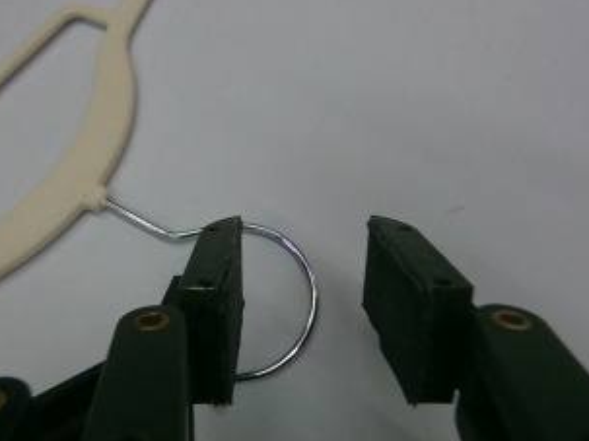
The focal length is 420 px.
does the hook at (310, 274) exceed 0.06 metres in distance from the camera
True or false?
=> True
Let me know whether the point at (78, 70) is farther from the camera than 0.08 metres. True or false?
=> True
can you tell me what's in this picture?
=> a dark two-fingered gripper is open over a pale surface, with a beige clothes hanger and its shiny metal hook lying partly under the left finger.
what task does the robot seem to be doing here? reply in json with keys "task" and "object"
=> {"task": "possibly reaching to pick up the object", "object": "clothes hanger"}
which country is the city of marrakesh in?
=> marrakesh is in morocco.
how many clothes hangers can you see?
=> just one
